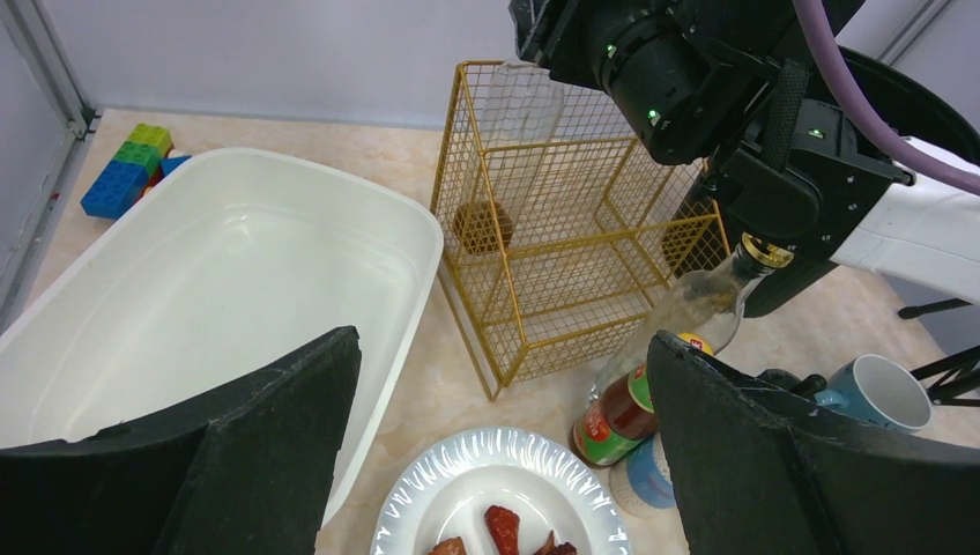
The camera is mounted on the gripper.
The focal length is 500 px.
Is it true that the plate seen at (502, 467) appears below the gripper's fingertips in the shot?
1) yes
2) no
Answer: 1)
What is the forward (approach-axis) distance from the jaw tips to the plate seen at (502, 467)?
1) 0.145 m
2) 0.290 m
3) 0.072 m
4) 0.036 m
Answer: 3)
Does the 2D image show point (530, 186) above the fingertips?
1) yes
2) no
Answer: 1)
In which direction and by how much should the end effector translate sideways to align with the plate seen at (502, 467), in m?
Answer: 0.003 m right
